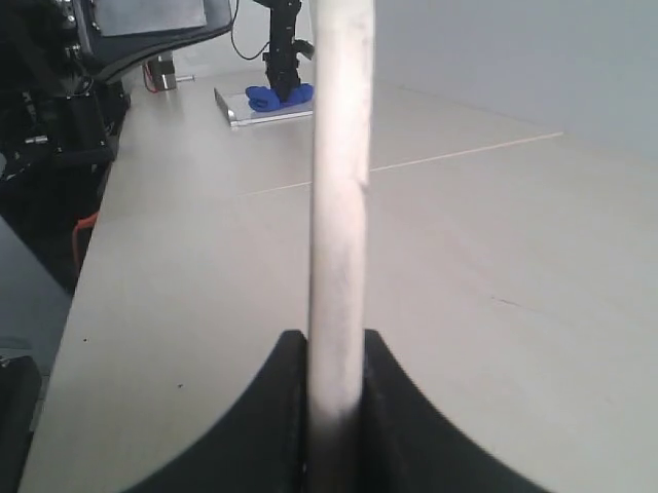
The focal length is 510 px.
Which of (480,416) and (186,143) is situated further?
(186,143)

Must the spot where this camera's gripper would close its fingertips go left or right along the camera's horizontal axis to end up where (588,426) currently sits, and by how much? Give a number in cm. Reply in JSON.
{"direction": "right", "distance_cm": 14.7}

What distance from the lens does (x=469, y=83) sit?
1.010 metres

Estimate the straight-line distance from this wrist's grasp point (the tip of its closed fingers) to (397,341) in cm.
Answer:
26.7

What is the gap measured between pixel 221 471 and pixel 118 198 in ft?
2.463

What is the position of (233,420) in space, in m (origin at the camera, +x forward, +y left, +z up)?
(0.079, 0.014, -0.030)

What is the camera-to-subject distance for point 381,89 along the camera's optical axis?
1317mm

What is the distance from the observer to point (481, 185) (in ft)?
2.130

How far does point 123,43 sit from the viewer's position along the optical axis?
25.0cm

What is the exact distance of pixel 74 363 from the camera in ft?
1.290

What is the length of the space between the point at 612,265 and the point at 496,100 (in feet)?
1.863

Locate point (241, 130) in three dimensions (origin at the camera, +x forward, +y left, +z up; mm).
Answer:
(1093, 185, 207)

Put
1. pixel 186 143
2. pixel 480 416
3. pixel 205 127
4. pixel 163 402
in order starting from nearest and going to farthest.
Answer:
pixel 480 416 → pixel 163 402 → pixel 186 143 → pixel 205 127

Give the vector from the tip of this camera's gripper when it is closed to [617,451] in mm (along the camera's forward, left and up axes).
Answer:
(154, -154, -87)

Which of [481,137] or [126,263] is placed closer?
[126,263]

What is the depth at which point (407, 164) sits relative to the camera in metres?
0.754

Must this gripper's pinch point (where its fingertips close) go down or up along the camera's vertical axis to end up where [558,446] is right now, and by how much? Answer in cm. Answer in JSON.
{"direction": "down", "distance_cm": 8.7}

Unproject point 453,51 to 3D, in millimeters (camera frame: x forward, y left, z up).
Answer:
(1038, -258, 357)

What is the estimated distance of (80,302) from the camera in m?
0.477

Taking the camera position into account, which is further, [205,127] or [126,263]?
[205,127]

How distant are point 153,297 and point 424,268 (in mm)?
253

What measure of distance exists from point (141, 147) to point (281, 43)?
16.74 inches

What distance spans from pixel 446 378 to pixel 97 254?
418mm

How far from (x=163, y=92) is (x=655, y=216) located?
1587 mm

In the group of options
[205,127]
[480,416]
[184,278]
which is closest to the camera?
[480,416]

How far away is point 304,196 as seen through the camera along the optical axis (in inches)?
26.87

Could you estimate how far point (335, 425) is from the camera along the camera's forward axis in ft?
0.299
